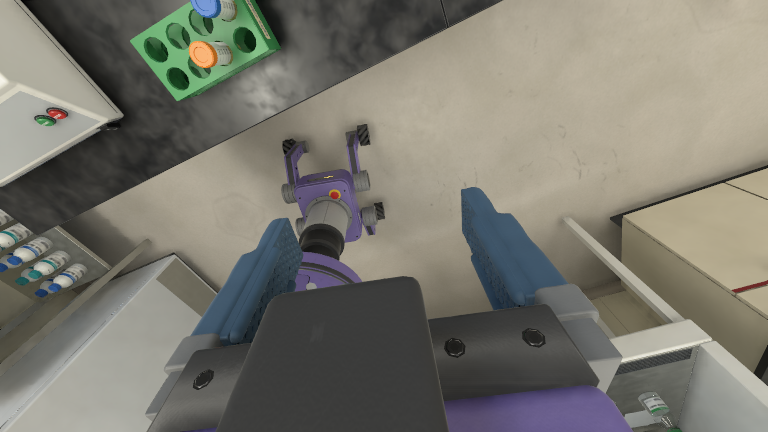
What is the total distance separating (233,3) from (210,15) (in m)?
0.059

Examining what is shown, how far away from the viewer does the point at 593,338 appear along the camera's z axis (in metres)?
0.070

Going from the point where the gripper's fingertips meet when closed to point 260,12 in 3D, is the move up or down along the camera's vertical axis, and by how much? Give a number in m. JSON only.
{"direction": "up", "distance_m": 0.322}

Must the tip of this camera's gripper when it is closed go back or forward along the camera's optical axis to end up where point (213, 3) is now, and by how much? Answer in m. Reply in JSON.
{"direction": "forward", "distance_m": 0.178}

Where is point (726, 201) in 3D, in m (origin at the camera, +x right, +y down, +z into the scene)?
(1.707, -0.072, 1.383)

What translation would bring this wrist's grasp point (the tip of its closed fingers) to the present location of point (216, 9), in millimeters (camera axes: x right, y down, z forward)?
(-202, -258, 182)

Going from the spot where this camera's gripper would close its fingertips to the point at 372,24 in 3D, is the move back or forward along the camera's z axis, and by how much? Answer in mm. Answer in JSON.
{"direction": "forward", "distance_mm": 291}

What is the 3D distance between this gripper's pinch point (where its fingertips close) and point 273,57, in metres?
0.454

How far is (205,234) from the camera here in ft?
5.542

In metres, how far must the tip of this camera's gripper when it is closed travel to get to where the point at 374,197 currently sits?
1.431

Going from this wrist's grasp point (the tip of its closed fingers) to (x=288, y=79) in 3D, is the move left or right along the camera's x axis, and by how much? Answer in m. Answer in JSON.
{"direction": "left", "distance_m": 0.164}

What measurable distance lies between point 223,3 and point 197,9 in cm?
3.4

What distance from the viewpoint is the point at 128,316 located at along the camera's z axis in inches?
52.85

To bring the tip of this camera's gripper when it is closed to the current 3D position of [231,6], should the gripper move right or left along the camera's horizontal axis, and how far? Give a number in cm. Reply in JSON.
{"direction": "left", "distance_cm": 20.2}

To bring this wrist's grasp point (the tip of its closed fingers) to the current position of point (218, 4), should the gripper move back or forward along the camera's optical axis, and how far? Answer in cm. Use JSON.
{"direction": "forward", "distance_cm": 18.3}

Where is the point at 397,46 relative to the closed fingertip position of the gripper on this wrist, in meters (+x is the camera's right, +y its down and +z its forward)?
(0.026, -0.289, 0.308)

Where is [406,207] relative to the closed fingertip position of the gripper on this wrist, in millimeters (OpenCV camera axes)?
(135, -54, 1465)

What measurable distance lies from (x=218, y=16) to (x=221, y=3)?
16 mm

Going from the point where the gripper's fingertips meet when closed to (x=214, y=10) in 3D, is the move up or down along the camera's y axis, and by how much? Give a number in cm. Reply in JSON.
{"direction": "up", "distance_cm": 25.6}

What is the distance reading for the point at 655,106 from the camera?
135.8 cm
